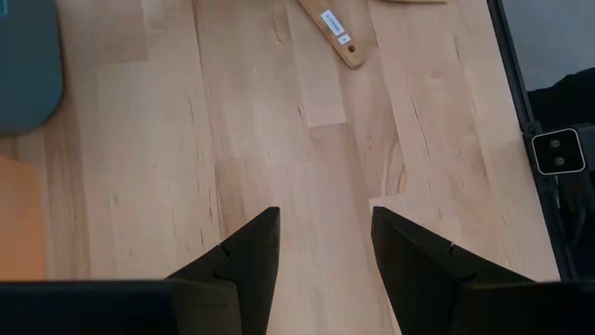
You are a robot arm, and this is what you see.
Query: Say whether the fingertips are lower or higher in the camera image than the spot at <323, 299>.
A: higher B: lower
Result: A
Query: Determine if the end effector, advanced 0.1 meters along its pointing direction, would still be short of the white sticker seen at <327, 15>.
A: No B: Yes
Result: B
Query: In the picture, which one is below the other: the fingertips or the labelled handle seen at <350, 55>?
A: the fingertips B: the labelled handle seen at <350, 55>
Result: A
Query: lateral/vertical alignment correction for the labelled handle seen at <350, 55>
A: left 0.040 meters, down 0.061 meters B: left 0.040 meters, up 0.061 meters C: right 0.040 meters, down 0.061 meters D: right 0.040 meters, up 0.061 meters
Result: D
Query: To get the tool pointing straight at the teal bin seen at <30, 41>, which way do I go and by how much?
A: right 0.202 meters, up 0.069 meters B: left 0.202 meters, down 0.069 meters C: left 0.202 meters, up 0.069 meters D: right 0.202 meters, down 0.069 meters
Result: C
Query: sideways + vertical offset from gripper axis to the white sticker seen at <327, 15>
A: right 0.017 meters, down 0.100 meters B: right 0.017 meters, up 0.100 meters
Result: B
